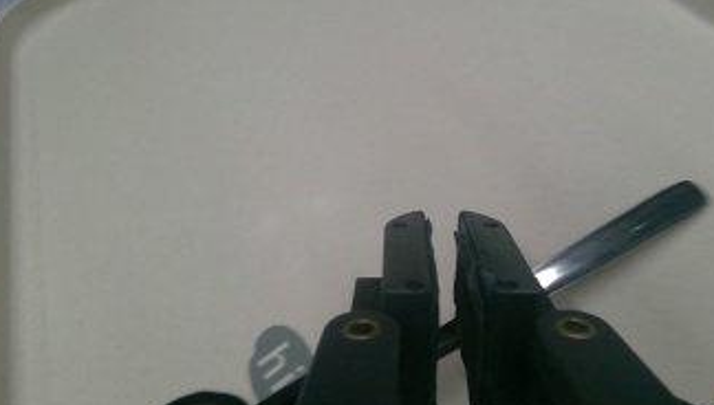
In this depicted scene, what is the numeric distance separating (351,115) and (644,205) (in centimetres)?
10.3

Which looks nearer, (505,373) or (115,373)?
(505,373)

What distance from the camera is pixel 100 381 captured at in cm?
14.9

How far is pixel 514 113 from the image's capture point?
15.8 cm

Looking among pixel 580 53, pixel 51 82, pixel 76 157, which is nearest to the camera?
pixel 580 53

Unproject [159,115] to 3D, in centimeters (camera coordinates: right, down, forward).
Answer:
(-8.2, -3.6, 21.0)

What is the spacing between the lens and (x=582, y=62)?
16.1cm

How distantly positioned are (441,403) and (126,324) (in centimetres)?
10.4

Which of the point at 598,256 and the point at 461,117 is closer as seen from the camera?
the point at 598,256

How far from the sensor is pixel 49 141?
0.221m

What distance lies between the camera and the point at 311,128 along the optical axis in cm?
18.1

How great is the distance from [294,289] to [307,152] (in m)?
0.053

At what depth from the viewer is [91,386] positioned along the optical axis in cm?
14.9

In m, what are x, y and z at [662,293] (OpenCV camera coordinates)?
(0.078, 0.023, 0.114)

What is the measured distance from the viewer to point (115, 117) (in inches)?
8.57

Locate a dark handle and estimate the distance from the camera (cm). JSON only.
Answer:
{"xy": [640, 223], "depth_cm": 12.5}

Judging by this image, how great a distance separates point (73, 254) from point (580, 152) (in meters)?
0.178

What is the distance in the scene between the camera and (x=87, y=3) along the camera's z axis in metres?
0.281
